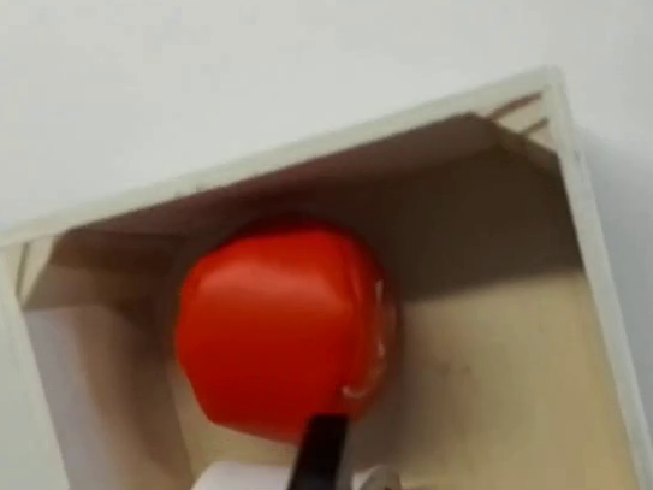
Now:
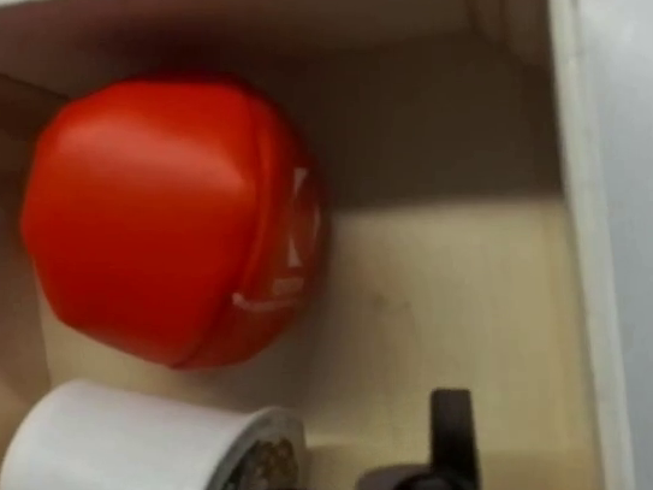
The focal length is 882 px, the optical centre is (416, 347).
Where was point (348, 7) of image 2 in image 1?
[402, 157]
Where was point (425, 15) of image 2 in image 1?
[460, 149]
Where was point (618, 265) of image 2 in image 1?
[635, 319]
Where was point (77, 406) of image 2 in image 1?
[226, 482]
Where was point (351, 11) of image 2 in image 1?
[405, 158]
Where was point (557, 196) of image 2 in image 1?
[580, 271]
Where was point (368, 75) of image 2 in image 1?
[418, 191]
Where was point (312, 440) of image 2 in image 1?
[406, 484]
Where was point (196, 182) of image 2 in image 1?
[307, 309]
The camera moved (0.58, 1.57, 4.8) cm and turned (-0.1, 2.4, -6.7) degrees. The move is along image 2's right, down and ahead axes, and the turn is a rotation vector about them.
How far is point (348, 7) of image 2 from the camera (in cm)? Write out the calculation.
Same point in image 1: (402, 157)
Lens distortion: small
Corrected for the turn = (402, 157) rotated by (0.1, -2.4, 6.7) degrees = (387, 153)
Shift in y = 153 - 7 = 146 px
Pixels from centre = 153 - 347 = -194 px
Depth = (focal length × move down - pixels from centre × move ahead) / shift = (882 × 1.57 - (-194) × 4.8) / 146 = (1384.74 - (-931.2)) / 146 = 2315.94 / 146 = 15.9 cm
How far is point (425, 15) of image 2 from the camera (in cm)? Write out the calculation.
Same point in image 1: (460, 149)
Lens distortion: small
Corrected for the turn = (460, 149) rotated by (0.1, -2.4, 6.7) degrees = (446, 152)
Shift in y = 152 - 15 = 137 px
Pixels from centre = 152 - 347 = -195 px
Depth = (focal length × move down - pixels from centre × move ahead) / shift = (882 × 1.57 - (-195) × 4.8) / 137 = (1384.74 - (-936)) / 137 = 2320.74 / 137 = 16.9 cm
